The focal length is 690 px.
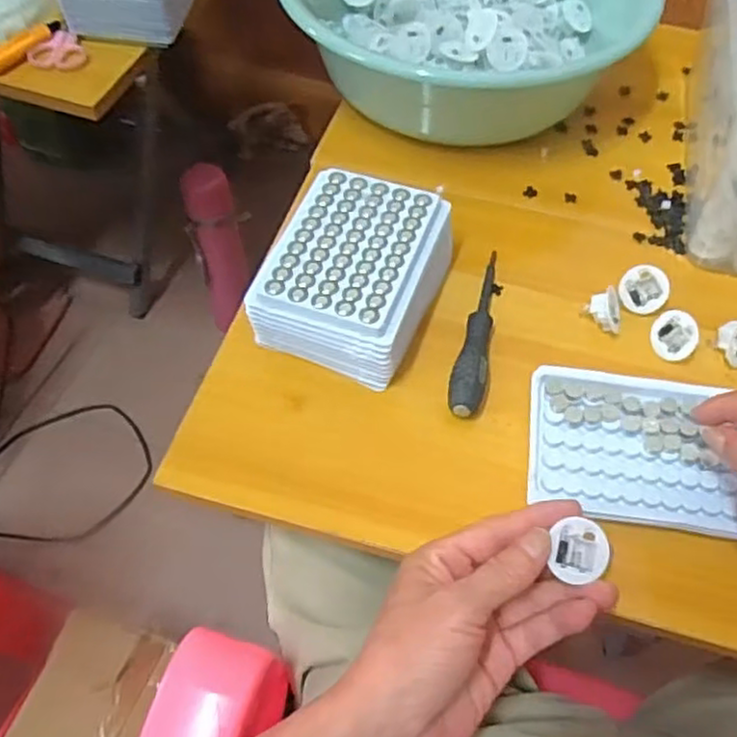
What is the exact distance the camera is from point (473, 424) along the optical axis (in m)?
0.44

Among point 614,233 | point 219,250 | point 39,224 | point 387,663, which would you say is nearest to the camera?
point 387,663

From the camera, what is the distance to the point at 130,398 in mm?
1016

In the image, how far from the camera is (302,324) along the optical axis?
1.389ft

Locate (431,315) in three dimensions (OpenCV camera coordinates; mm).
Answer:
(43, -36, 477)

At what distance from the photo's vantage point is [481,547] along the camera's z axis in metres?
0.35

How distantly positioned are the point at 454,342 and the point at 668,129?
0.28 metres

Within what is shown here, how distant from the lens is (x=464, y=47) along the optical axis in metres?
0.55

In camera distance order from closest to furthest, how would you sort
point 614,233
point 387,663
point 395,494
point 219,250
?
point 387,663, point 395,494, point 614,233, point 219,250

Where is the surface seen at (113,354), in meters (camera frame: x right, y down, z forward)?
(-0.370, -0.020, 1.020)

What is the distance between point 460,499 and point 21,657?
646 millimetres

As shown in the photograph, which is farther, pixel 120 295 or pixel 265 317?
pixel 120 295

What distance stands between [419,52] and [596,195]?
18.0 cm

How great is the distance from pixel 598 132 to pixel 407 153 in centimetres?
16.2

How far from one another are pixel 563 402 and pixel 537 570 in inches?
5.01

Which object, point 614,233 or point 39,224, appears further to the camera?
point 39,224

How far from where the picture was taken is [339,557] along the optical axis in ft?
1.36

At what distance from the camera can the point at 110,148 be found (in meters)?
1.19

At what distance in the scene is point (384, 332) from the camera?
1.344 feet

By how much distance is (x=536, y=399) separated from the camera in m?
0.43

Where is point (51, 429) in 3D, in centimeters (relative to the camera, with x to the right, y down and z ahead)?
(-42.0, 8.1, 93.1)

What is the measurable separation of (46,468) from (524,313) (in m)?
0.69

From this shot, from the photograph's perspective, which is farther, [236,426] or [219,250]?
[219,250]
